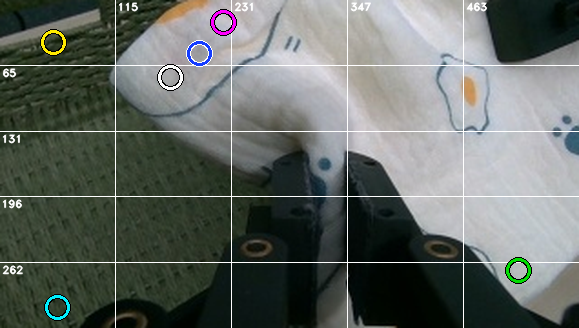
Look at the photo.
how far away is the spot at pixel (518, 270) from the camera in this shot 11.2 centimetres
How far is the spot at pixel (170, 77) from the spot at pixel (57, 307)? 24.9 centimetres
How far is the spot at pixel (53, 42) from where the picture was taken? 30.9 centimetres
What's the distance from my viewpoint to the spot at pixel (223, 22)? 9.4 centimetres
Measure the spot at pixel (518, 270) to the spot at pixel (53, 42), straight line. 34.3 centimetres
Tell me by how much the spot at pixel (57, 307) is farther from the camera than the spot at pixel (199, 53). 17.7 centimetres
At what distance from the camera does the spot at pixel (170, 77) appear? 9.4 centimetres
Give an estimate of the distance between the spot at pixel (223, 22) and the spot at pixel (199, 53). 0.9 centimetres
